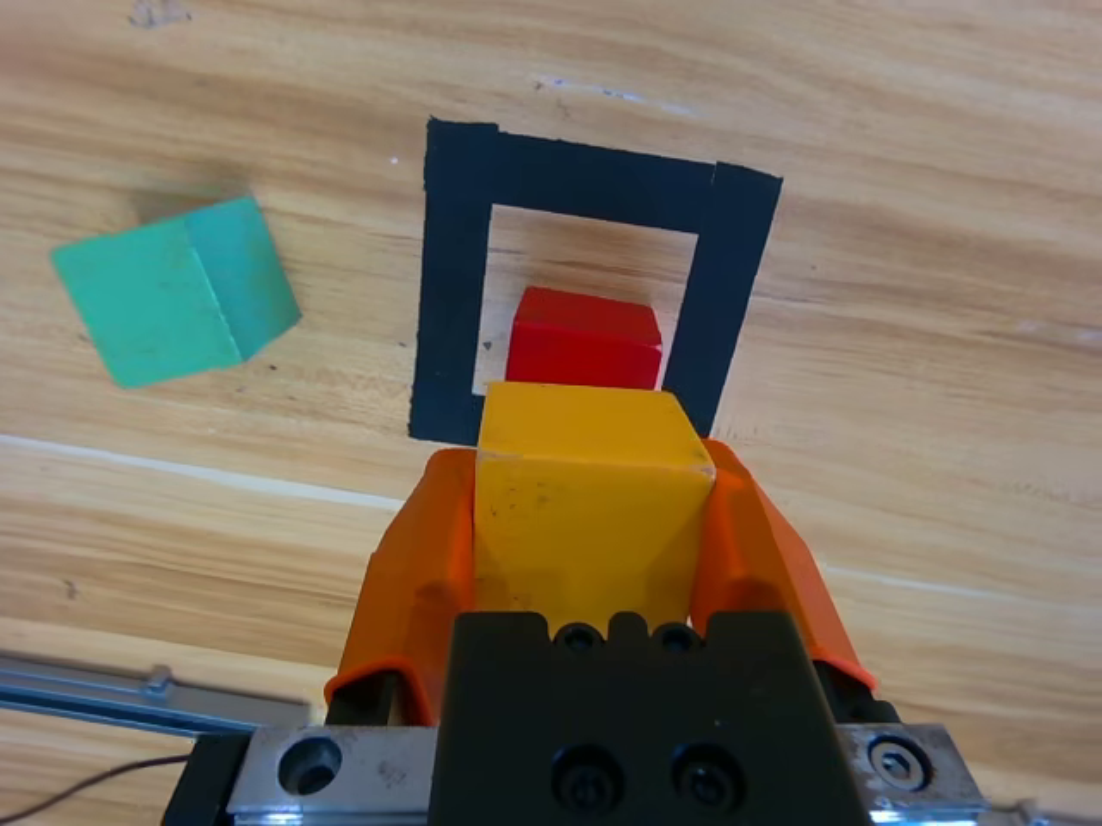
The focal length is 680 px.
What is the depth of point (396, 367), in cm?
22.5
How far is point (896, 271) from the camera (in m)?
0.202
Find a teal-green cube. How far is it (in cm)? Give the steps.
Pixel: (174, 288)
Endpoints: (85, 323), (282, 269)
Apparent size = sqrt((282 - 85)^2 + (323 - 269)^2) = 204 px
Actual size: about 5.5 cm
Distance from the camera = focal length * actual size / apparent size = 680 * 5.5 / 204 = 18.3 cm
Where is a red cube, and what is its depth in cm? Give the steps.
Pixel: (586, 339)
Endpoints: (511, 333), (662, 342)
Apparent size = sqrt((662 - 511)^2 + (342 - 333)^2) = 151 px
Actual size: about 3.9 cm
Distance from the camera = focal length * actual size / apparent size = 680 * 3.9 / 151 = 17.6 cm
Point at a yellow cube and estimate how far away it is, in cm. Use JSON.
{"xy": [589, 499], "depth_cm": 12.3}
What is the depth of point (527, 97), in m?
0.187
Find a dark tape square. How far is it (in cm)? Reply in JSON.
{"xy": [453, 274], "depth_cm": 21.0}
